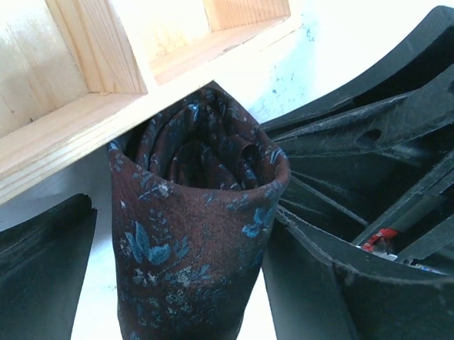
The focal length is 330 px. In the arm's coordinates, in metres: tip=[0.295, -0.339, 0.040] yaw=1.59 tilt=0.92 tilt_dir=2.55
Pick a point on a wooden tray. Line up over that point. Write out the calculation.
Wooden tray: pixel (18, 65)
Going straight down, the gripper lands at: (141, 189)
Offset right in the image ~ -0.054 m
Offset up in the image ~ 0.057 m
Image right, in the arm's axes = (cos(yaw), sin(yaw)) = (cos(1.59), sin(1.59)) = (-0.019, 1.000)
Image up, in the arm's axes = (-sin(yaw), cos(yaw)) = (-1.000, -0.019)
Move = offset right * image right + offset up * image up = -0.054 * (-0.019, 1.000) + 0.057 * (-1.000, -0.019) = (-0.056, -0.055) m
Goal = tip + move = (0.295, -0.339) + (-0.056, -0.055) = (0.239, -0.394) m
Distance to move = sqrt((-0.056)**2 + (-0.055)**2) = 0.078 m
Already lined up (within 0.02 m)? 0.078 >= 0.02, so no
